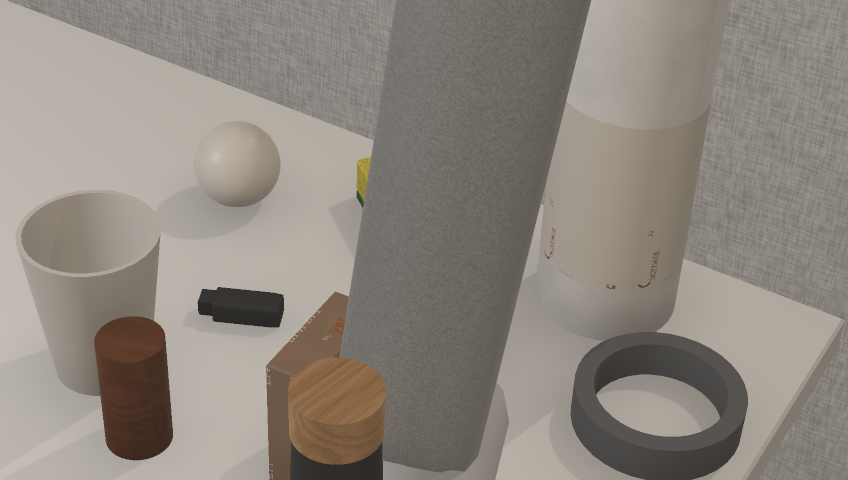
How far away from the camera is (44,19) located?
48.86 inches

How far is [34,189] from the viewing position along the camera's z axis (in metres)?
1.07

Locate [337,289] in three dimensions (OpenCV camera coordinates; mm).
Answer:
(-54, 31, 995)

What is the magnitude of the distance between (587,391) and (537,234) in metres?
0.18

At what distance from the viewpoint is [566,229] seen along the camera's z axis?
93.3 centimetres

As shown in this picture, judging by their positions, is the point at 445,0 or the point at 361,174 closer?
the point at 445,0

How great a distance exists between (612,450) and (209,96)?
0.45m

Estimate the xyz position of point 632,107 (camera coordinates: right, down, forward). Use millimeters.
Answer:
(113, -72, 863)

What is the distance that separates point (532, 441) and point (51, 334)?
0.28 m

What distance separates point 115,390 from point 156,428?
0.120ft

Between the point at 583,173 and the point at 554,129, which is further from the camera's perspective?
the point at 583,173

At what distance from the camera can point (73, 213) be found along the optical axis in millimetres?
905

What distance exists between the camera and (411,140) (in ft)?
1.94

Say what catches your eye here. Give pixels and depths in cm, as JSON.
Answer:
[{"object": "cylinder", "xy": [134, 387], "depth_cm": 84.0}, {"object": "ball", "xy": [237, 164], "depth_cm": 102.0}]

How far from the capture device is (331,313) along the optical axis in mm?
844

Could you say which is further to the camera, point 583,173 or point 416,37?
point 583,173

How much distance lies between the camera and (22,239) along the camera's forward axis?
0.87m

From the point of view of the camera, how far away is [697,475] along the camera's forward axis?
2.878 feet
